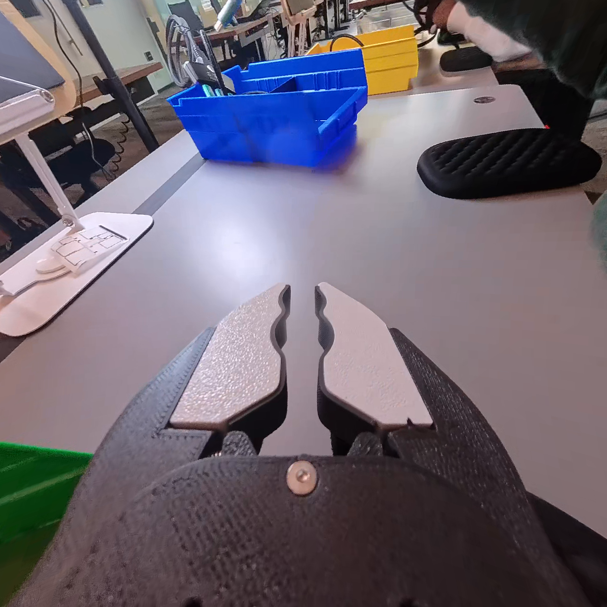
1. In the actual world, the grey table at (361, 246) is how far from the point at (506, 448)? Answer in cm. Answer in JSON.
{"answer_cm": 20.8}
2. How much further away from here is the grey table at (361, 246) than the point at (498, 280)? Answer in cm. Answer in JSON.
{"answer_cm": 5.7}
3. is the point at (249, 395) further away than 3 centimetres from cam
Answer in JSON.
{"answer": true}
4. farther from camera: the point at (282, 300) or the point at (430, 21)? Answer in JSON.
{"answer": "point at (430, 21)"}
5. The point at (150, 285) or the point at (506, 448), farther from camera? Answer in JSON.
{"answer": "point at (150, 285)"}
